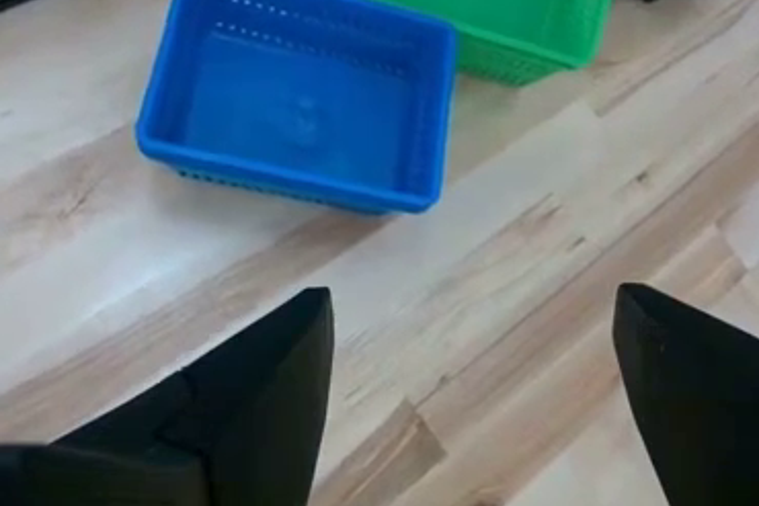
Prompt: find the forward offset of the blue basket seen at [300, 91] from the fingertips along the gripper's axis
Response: That'd be 12.4 in.

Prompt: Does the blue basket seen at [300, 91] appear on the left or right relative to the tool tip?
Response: Left, judging by the image.

